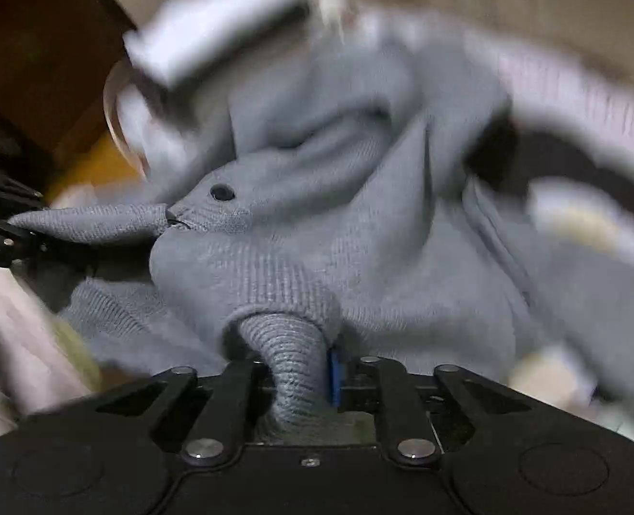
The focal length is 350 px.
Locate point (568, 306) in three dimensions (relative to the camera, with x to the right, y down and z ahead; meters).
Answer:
(0.208, 0.039, 0.241)

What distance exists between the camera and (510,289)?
0.27 metres

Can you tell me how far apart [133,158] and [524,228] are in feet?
2.27

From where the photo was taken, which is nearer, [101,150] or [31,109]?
[31,109]

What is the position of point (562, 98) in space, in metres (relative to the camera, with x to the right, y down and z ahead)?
(0.318, -0.206, 0.349)

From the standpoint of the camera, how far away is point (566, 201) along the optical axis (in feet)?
0.91

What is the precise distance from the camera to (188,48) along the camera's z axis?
0.48 m

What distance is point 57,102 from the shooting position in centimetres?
63.1

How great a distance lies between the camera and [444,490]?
0.05m

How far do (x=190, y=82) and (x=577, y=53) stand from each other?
0.61 metres

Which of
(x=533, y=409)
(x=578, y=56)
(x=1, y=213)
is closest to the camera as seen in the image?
(x=533, y=409)

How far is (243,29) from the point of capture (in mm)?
503

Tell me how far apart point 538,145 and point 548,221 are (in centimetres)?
9.8

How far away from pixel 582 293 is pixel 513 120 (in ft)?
0.73

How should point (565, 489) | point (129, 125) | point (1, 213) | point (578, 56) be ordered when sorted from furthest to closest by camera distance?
point (129, 125) > point (578, 56) > point (1, 213) > point (565, 489)

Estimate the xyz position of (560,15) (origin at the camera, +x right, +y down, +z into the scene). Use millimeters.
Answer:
(353, -348, 336)

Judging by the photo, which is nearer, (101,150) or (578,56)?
(578,56)

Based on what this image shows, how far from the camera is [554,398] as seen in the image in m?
0.22

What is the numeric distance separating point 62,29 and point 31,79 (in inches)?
5.34

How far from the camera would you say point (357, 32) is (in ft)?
1.85

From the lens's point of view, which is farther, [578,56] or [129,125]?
[129,125]

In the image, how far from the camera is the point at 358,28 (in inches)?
22.47

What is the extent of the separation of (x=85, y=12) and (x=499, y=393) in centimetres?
94.5
